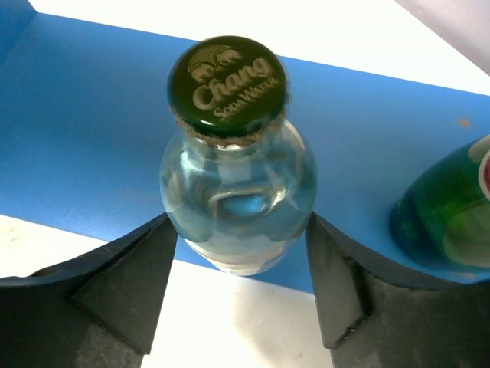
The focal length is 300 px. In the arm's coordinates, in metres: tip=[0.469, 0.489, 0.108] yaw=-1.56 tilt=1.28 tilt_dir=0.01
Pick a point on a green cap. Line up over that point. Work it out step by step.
Green cap: at (228, 86)
Where the gripper would land: (240, 219)
Offset right in the image ≈ 0.002 m
Offset up in the image ≈ 0.006 m
Image right, in the arm's axes = (cos(yaw), sin(yaw)) = (cos(-1.56), sin(-1.56)) = (0.011, -1.000)
Image up, in the arm's axes = (-sin(yaw), cos(yaw)) = (1.000, 0.011)
Move = offset right * image right + offset up * image up = 0.002 * (0.011, -1.000) + 0.006 * (1.000, 0.011) = (0.006, -0.002) m
Goal = tip + move = (0.469, 0.489) + (0.006, -0.002) = (0.475, 0.487) m
Distance to move = sqrt(0.006^2 + (-0.002)^2) = 0.006 m
Lined up before the move (within 0.02 m)? 0.006 < 0.02, so yes
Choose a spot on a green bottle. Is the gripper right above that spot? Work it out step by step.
Green bottle: at (439, 224)
Where the gripper would land: (240, 219)
Offset right in the image ≈ 0.109 m
Offset up in the image ≈ 0.002 m
Image right, in the arm's axes = (cos(yaw), sin(yaw)) = (cos(-1.56), sin(-1.56)) = (0.011, -1.000)
Image up, in the arm's axes = (-sin(yaw), cos(yaw)) = (1.000, 0.011)
Move = offset right * image right + offset up * image up = 0.109 * (0.011, -1.000) + 0.002 * (1.000, 0.011) = (0.003, -0.109) m
Goal = tip + move = (0.469, 0.489) + (0.003, -0.109) = (0.472, 0.380) m
Distance to move = sqrt(0.003^2 + (-0.109)^2) = 0.109 m
Lined up (within 0.02 m)? 0.109 >= 0.02, so no
